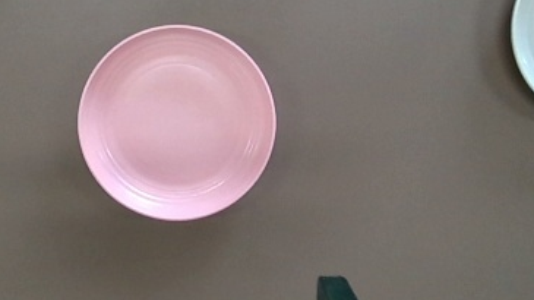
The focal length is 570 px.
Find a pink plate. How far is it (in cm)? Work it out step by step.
Position in the image: (177, 123)
Edges: (107, 54), (245, 192)
Apparent size = √((245 - 107)² + (192 - 54)²) = 195 px
Actual size ≈ 19.6 cm
Depth = focal length · actual size / apparent size = 570 · 19.6 / 195 = 57.3 cm
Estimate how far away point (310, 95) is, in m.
0.592
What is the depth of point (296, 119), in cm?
59.4
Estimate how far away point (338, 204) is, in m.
0.601
